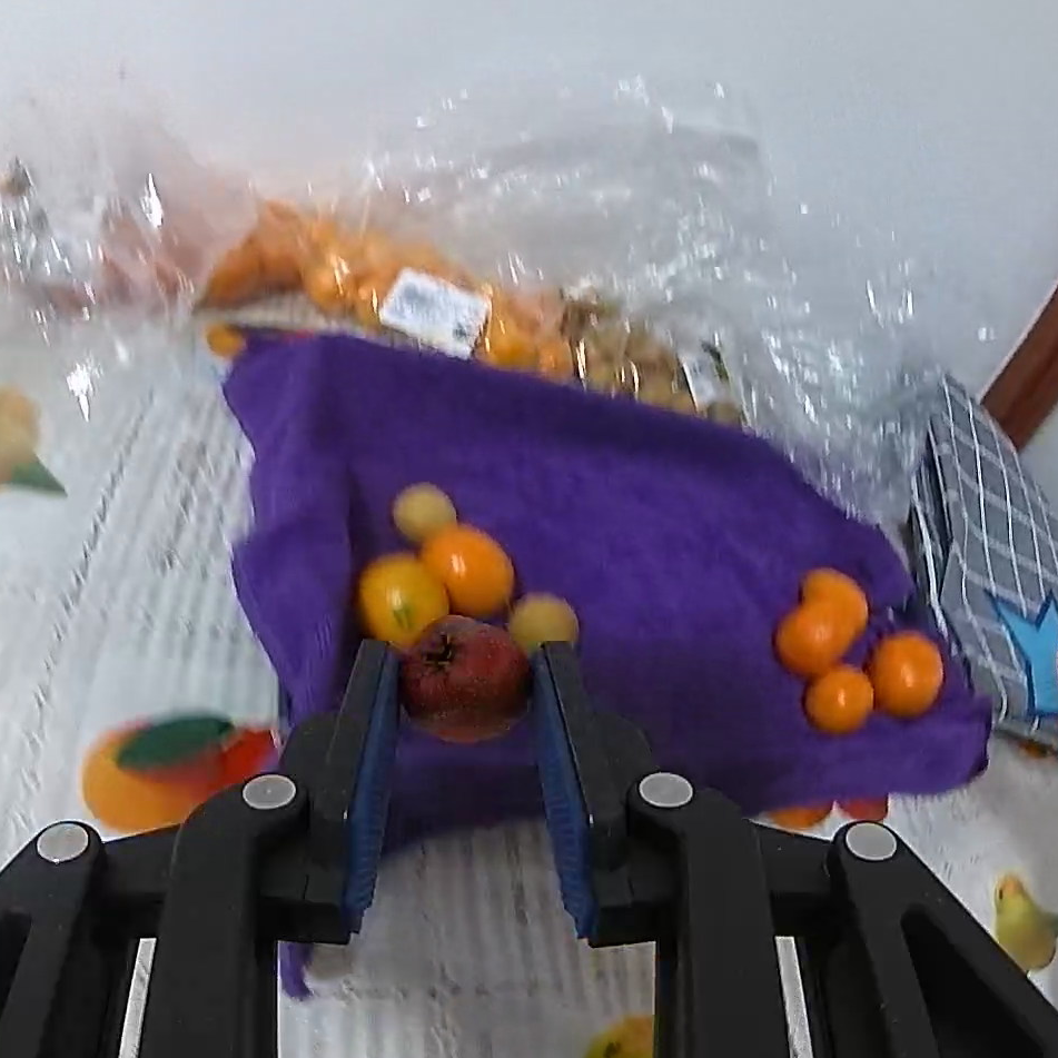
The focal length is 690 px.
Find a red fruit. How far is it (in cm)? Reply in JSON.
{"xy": [464, 679], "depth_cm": 11.3}
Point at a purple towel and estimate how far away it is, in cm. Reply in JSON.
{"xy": [642, 495], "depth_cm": 35.3}
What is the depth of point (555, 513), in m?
0.321
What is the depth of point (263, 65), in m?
0.367
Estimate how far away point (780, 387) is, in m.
0.399
